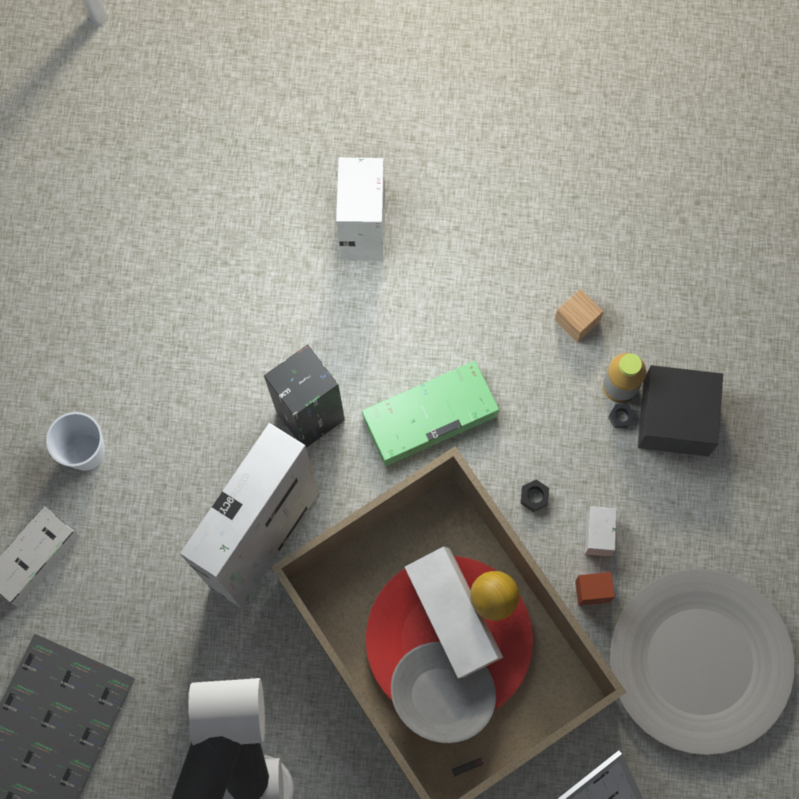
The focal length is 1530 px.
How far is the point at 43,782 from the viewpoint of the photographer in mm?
2084

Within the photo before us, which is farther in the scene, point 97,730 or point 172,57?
point 172,57

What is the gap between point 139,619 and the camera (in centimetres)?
216.1

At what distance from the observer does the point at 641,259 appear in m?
2.296

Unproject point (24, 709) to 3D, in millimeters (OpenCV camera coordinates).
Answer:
(-517, 427, 2110)

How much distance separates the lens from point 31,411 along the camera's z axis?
7.363 ft

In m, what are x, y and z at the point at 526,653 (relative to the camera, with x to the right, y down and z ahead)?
(0.176, 0.352, 2.122)

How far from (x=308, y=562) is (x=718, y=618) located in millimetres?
581

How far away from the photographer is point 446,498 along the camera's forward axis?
2199mm

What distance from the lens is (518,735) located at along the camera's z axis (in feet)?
6.921

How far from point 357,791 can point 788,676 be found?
2.013 ft

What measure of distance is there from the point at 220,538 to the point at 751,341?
0.865m

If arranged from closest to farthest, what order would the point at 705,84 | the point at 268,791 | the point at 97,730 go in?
the point at 268,791
the point at 97,730
the point at 705,84

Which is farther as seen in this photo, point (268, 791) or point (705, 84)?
point (705, 84)

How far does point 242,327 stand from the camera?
2.275 metres

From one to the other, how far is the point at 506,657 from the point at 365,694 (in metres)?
0.203

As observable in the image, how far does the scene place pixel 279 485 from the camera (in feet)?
6.304

